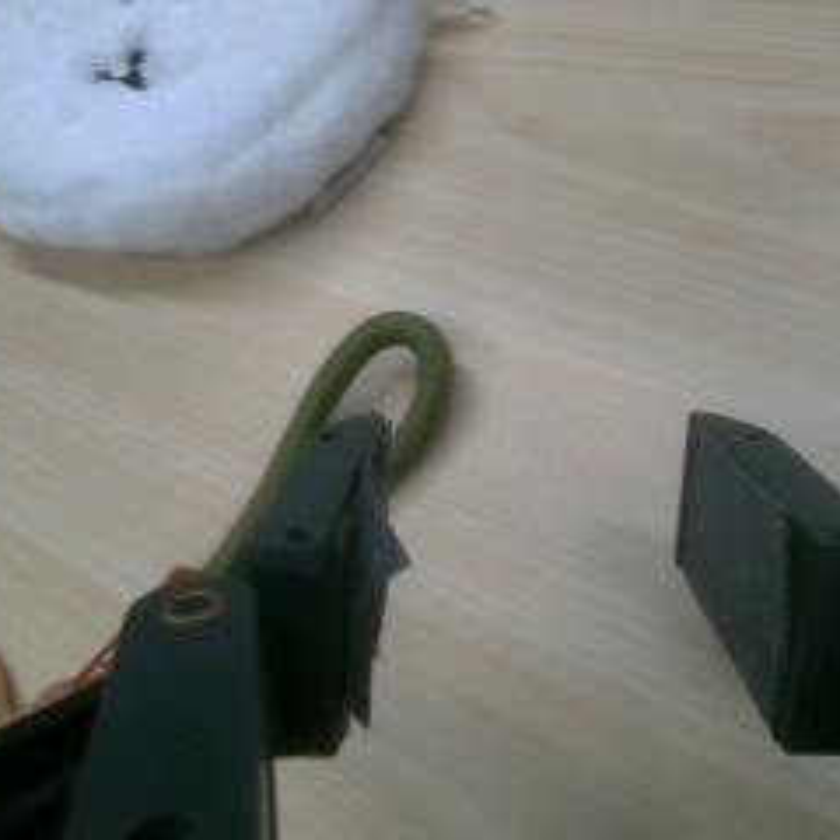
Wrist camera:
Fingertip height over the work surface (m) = 0.027
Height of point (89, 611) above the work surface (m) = 0.000
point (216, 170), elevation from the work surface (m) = 0.020
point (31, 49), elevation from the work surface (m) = 0.024
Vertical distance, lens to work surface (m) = 0.132
